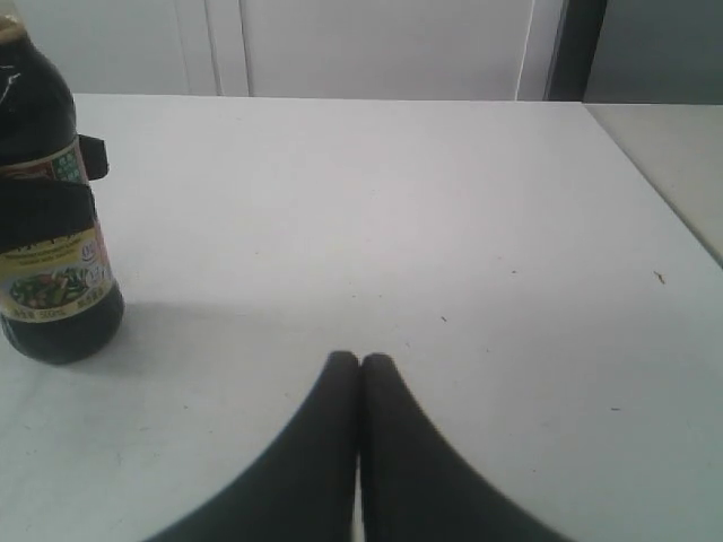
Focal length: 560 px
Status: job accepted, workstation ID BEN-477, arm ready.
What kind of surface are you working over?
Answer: A plain white tabletop
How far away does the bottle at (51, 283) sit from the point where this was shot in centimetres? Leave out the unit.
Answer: 30.3
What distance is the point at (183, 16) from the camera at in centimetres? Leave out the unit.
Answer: 102.4
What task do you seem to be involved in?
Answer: Probably handling a bottle
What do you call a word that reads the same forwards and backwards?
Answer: A palindrome
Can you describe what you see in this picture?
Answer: A dark bottle with a yellow label and black pieces around it stands at the left of a mostly empty white surface, with my dark gripper fingers at the bottom.
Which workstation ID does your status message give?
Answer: BEN-477
